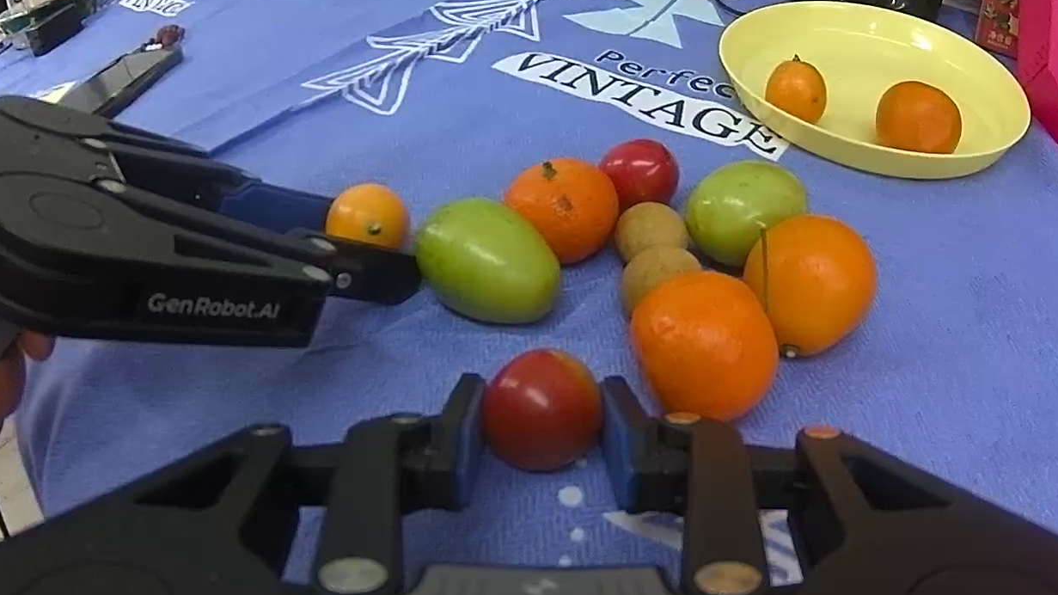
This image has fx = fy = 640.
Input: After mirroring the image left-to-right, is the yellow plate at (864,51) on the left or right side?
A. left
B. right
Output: A. left
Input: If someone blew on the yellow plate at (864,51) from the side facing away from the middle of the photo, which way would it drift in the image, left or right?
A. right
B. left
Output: B. left
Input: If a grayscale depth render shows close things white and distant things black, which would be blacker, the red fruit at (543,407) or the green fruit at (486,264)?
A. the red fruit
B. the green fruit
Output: B. the green fruit
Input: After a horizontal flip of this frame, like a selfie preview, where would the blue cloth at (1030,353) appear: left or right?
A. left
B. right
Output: A. left
